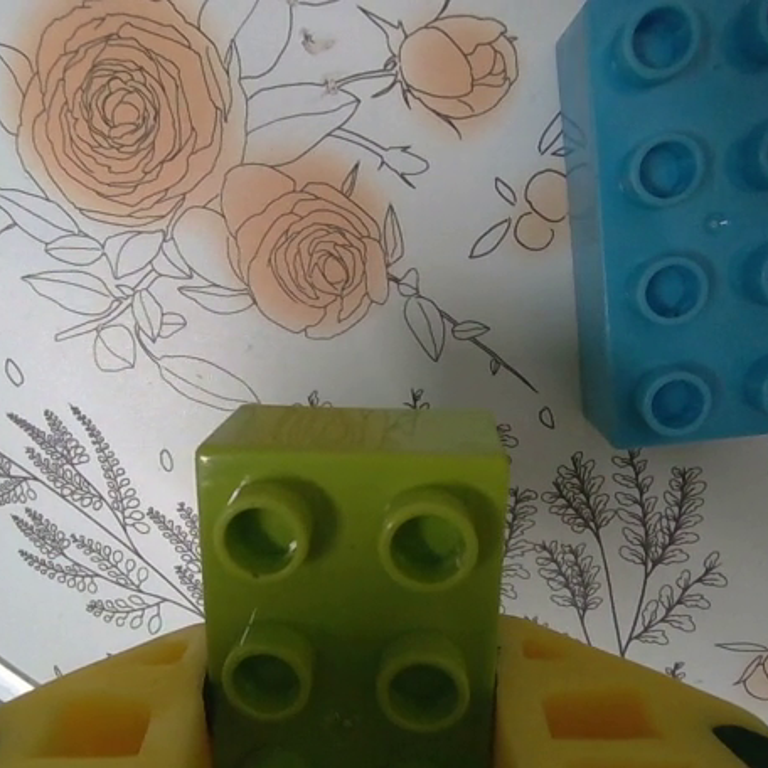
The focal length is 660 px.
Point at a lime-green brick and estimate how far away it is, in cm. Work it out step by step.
Location: (352, 522)
Edges: (206, 607), (497, 607)
Size in pixels = 497 - 206 = 291 px
Real size ≈ 3.2 cm
Depth = focal length × real size / size in pixels = 660 × 3.2 / 291 = 7.3 cm
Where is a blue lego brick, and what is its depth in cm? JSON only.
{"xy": [699, 101], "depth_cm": 8.5}
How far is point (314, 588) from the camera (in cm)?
7.0
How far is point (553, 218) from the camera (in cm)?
11.1
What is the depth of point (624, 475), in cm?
12.0
